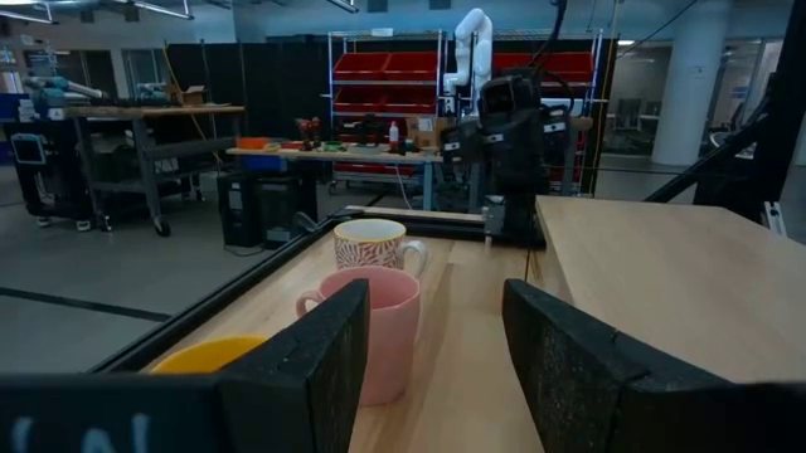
distance, fingertips to the pink mug located at (393, 285) (centimetres) = 28.3
the cream mug located at (370, 244) camera depth (centimetres) = 44.6
the cream mug located at (370, 244) left or right of hand = left
